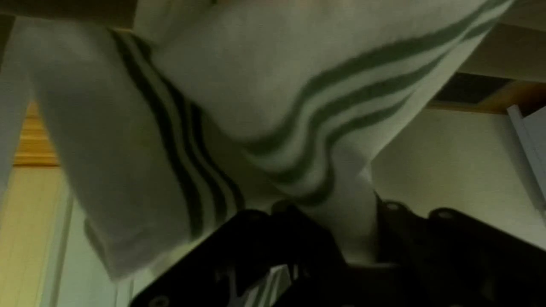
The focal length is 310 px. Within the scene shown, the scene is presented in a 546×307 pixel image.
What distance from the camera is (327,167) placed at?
119mm

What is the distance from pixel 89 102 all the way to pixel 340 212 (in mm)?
108

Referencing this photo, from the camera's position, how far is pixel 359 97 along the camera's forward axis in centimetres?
11.7

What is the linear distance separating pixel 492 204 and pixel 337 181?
4.572 feet

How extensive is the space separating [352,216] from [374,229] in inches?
0.45

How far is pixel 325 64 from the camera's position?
0.362 ft

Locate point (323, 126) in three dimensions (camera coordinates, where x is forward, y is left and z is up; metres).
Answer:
(0.118, -0.018, 0.011)

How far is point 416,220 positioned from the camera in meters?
0.12

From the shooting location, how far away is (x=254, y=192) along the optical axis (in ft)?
0.46

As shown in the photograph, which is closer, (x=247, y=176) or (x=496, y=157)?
(x=247, y=176)

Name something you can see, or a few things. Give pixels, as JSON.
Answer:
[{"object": "striped towel", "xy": [264, 76]}]

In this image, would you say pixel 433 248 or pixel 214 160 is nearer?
pixel 433 248

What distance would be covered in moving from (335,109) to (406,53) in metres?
0.03

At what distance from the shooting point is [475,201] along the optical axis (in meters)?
1.23

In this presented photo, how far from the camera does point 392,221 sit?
11.6 centimetres

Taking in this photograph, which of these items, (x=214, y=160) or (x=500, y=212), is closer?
(x=214, y=160)

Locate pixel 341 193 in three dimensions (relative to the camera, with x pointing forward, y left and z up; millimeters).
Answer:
(118, -25, -15)

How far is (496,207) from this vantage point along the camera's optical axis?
1220 millimetres
